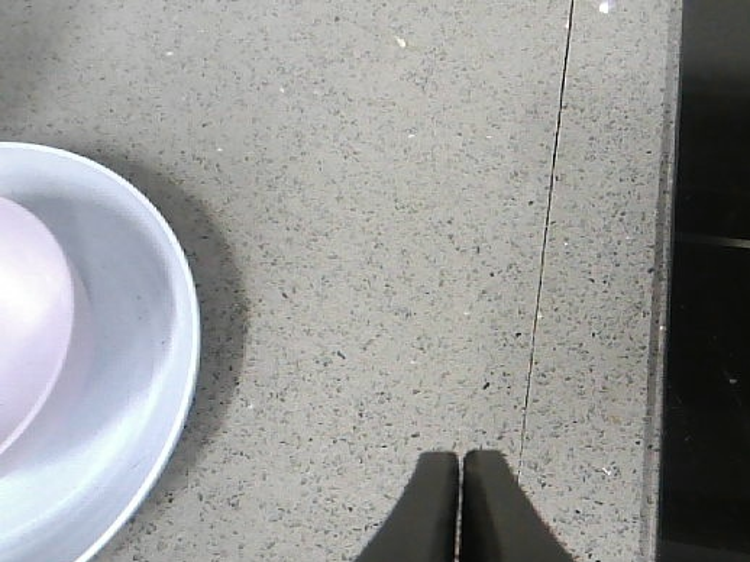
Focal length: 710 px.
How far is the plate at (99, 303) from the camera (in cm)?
32.1
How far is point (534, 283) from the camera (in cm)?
34.4
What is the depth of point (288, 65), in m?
0.397
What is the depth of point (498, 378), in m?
0.328
